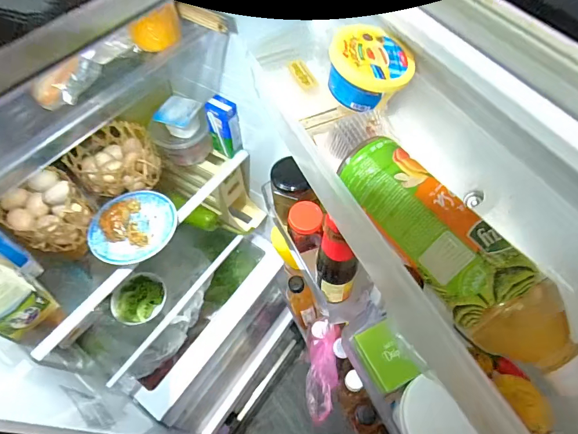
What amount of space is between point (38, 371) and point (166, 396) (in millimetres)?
344

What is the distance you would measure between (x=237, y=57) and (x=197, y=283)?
49.1cm

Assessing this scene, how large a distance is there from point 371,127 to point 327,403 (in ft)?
1.62

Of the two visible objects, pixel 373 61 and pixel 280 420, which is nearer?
pixel 373 61

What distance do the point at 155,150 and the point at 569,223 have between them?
65.5 cm

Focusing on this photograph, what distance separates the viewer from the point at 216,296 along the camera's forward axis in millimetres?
1103

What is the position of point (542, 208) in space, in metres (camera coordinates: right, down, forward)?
(0.189, -0.007, 0.270)

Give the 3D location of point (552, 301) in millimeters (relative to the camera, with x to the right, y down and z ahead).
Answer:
(156, 50, 214)

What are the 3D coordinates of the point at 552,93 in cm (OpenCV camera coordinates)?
(15.2, -7.2, 21.0)

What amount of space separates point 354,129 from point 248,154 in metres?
0.48

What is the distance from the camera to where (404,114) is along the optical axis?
37.3 centimetres

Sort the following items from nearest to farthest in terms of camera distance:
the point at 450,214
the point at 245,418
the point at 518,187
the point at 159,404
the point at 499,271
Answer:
the point at 499,271
the point at 450,214
the point at 518,187
the point at 159,404
the point at 245,418

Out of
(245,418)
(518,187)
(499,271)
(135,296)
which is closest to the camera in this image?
(499,271)

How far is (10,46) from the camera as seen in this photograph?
15.5 cm

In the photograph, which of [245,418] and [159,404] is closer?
[159,404]

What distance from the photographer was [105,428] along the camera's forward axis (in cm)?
61.0

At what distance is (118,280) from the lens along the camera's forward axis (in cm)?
60.4

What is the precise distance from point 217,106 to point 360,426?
62.6cm

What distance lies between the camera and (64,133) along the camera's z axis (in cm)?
40.9

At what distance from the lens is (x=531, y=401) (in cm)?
19.7

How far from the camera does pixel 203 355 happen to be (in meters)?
0.88

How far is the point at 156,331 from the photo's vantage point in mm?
781

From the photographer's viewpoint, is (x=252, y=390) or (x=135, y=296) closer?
(x=135, y=296)
